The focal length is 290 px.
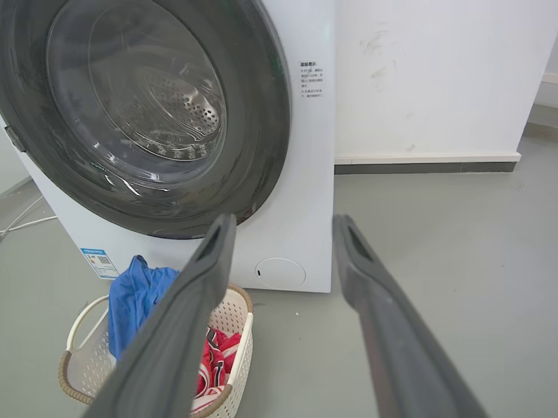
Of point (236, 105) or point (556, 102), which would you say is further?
point (556, 102)

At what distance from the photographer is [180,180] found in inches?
20.77

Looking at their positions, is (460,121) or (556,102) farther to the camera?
(556,102)

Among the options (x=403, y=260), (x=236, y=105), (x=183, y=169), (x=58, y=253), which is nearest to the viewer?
(x=236, y=105)

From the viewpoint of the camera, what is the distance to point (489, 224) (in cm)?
85.2

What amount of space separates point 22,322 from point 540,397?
115.4 cm

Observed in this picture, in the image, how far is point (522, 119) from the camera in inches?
37.39

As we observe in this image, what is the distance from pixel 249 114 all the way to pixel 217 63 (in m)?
0.075

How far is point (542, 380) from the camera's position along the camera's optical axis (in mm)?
510

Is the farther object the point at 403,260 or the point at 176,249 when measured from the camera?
the point at 403,260

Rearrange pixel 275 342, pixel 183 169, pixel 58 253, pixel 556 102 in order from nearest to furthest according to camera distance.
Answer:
pixel 183 169
pixel 275 342
pixel 58 253
pixel 556 102

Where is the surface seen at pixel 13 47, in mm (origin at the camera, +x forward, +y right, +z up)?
(398, -389, 237)

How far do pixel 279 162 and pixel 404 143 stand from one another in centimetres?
77.9

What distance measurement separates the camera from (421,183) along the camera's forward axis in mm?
1053

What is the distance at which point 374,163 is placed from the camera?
108.3 cm

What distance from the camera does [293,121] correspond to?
42.9 centimetres

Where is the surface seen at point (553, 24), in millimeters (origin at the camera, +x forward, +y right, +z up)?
(786, 800, 541)

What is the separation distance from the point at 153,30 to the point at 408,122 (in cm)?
86.0

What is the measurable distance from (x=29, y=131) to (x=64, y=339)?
486 mm

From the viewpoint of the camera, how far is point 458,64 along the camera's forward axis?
0.869 m

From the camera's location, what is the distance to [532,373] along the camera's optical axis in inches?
20.52

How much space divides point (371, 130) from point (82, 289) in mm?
1038

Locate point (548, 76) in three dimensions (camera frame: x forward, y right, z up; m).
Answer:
(1.242, 1.221, 0.600)
